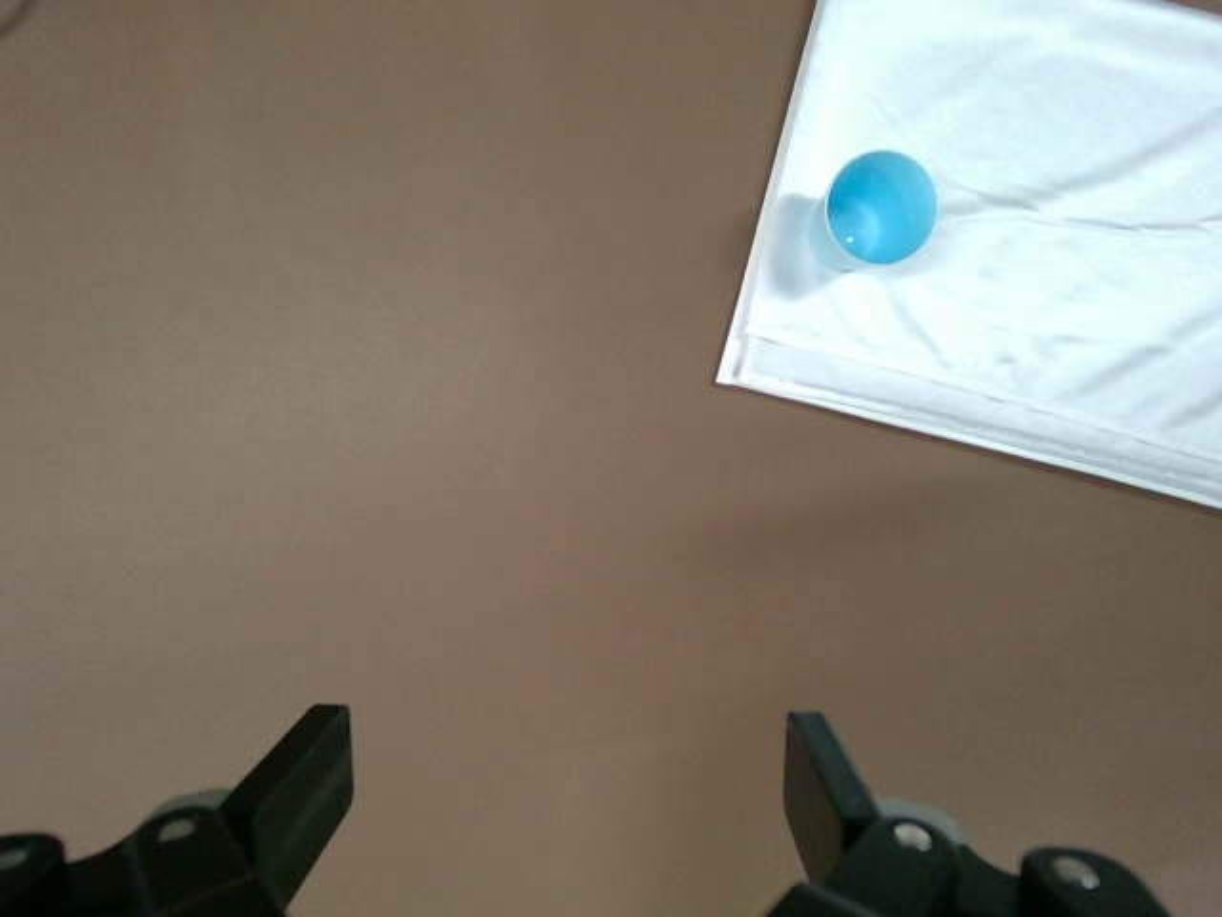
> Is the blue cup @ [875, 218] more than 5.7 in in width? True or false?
false
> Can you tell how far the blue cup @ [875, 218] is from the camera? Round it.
approx. 52 cm
